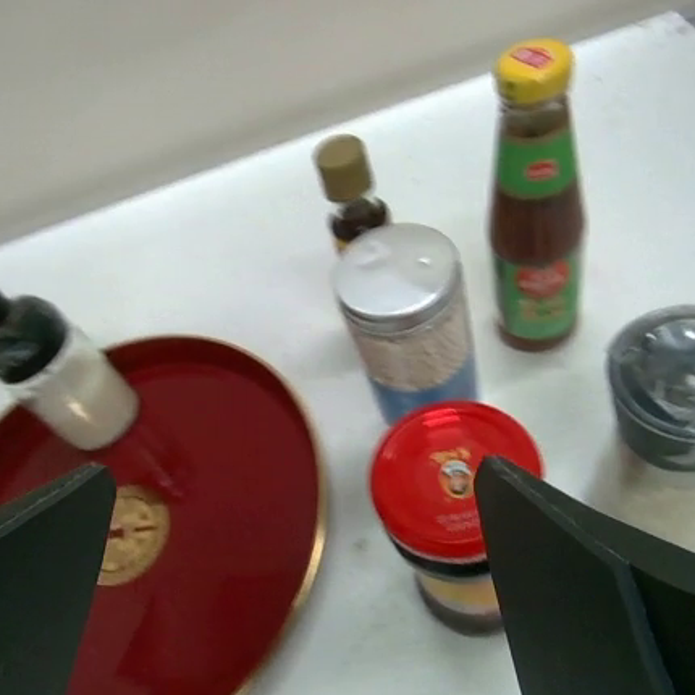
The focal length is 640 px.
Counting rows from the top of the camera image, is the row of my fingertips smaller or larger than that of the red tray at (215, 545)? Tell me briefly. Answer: The row number is smaller for the fingertips.
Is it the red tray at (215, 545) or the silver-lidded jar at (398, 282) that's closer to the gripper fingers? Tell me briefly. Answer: That would be the silver-lidded jar.
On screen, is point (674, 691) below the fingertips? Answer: Yes.
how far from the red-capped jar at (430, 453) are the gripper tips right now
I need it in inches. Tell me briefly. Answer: Estimated at 4.4 inches.
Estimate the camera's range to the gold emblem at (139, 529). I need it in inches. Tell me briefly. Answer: It's roughly 16.7 inches from the lens.
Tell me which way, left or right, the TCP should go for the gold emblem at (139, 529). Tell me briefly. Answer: I'm going with left.
